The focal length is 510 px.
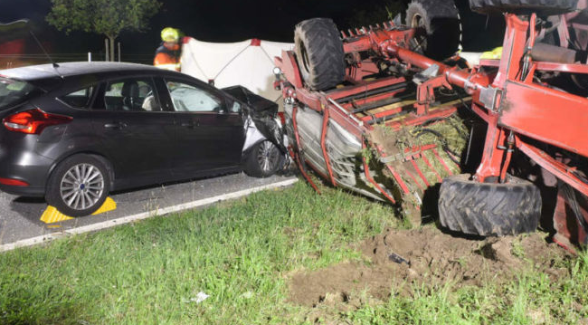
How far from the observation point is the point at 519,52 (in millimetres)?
3954

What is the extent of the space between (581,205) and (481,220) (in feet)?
2.46

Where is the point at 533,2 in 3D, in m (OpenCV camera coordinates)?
(1.73, -1.16, 3.57)

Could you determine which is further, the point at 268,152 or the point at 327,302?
the point at 268,152

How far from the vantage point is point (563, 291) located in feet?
11.3

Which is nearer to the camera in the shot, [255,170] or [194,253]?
[194,253]

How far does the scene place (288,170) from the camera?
7653mm

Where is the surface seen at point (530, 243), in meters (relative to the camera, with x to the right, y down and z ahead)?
(1.88, 0.65, 3.98)

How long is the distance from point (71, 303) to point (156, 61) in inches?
382

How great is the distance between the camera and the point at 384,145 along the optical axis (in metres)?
4.94

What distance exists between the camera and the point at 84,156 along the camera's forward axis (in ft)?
18.4

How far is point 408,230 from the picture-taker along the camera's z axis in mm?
4826

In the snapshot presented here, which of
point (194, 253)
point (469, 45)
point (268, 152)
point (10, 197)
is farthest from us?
point (469, 45)

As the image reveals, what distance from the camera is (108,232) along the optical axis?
16.5ft

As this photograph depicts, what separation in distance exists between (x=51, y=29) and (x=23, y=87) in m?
38.4

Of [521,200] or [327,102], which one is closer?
[521,200]

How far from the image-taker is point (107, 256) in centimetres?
429

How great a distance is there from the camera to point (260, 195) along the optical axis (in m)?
6.07

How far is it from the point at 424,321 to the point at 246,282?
1354 mm

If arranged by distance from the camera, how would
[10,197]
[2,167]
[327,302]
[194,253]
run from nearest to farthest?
[327,302]
[194,253]
[2,167]
[10,197]

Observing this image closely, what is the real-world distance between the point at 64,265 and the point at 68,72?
8.03 ft

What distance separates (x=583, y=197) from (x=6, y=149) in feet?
17.0

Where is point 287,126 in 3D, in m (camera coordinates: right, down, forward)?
(-0.08, -0.50, 7.03)
